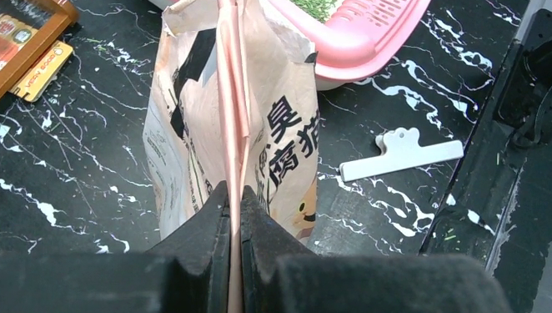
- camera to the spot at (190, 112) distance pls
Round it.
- 17 centimetres or so.
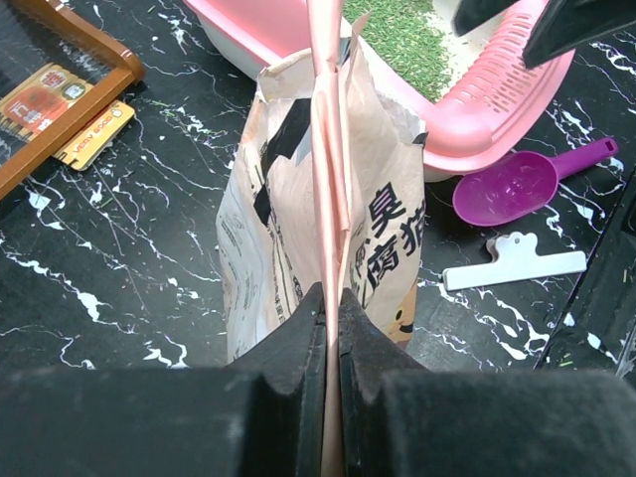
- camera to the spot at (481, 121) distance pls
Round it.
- 35 centimetres or so.
